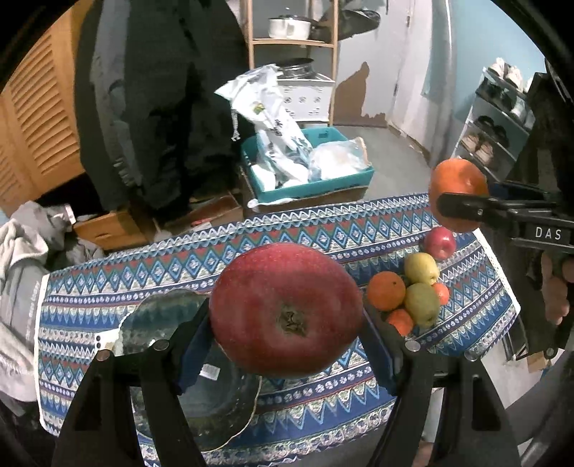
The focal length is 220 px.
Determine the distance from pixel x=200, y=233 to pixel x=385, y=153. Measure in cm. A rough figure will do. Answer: About 143 centimetres.
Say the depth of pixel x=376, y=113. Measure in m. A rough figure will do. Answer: Depth: 1.54 metres.
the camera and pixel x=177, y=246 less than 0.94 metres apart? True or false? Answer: True.
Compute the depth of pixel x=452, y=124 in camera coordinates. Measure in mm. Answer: It's roughly 1006 millimetres from the lens.
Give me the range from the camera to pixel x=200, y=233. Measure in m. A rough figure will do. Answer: 0.40 metres or so.
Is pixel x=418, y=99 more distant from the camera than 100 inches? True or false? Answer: False.
